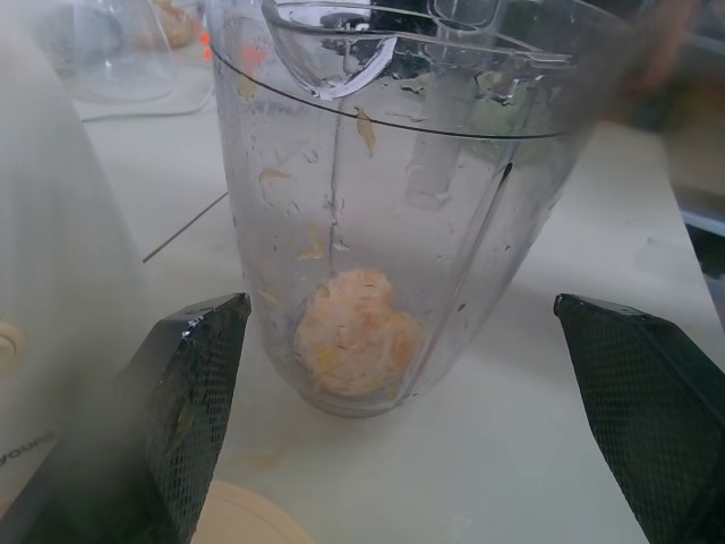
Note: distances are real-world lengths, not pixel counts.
Length of the straight line joining the point at (x=394, y=492) and the point at (x=538, y=126)? Answer: 16.0 cm
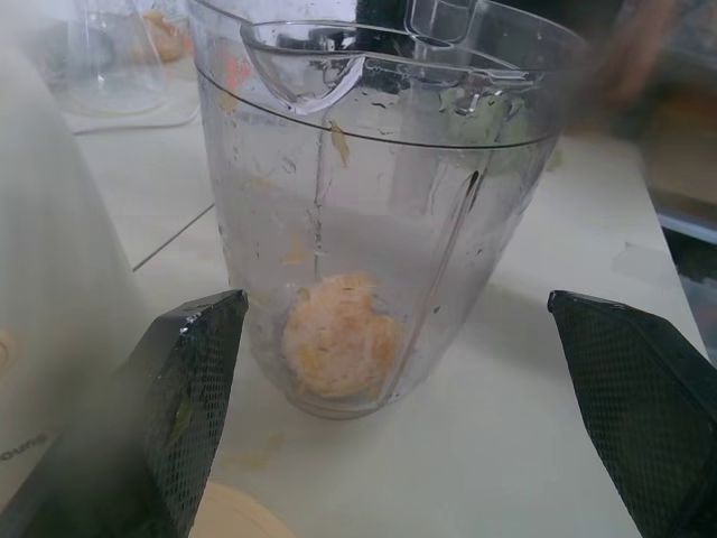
Length of the straight line joining the point at (x=639, y=269) and the point at (x=469, y=382)? Answer: 22.4 cm
